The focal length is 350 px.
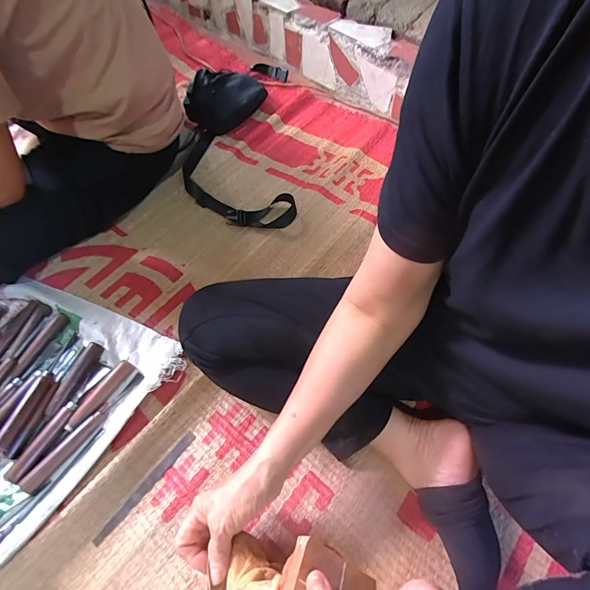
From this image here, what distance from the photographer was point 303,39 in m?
0.833

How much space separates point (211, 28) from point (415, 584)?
1.311 meters

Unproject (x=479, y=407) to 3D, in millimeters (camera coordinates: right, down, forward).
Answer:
(191, 116, 357)

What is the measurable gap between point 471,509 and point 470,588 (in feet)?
0.245

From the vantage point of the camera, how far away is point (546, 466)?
265 mm

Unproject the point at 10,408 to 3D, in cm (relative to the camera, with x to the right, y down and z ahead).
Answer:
(-39.6, 15.9, 48.1)

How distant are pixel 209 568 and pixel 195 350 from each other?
0.228 metres

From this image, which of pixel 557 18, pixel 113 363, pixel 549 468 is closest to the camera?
pixel 557 18

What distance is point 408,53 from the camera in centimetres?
72.1

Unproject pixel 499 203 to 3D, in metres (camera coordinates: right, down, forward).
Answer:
(0.118, -0.053, 0.198)

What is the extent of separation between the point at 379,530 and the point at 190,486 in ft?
0.824

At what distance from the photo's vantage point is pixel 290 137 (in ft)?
2.607

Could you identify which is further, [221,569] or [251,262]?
[251,262]

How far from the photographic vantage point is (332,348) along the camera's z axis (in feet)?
1.197

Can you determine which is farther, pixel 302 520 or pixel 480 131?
pixel 302 520

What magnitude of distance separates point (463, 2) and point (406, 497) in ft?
1.646

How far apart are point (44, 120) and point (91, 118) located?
0.070 metres

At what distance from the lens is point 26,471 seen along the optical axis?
446 mm

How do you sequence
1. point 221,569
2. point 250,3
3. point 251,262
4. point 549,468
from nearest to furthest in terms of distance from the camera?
1. point 549,468
2. point 221,569
3. point 251,262
4. point 250,3

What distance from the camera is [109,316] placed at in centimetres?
56.8

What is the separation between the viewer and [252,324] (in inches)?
17.13

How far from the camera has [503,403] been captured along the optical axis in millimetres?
325

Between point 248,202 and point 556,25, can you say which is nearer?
point 556,25
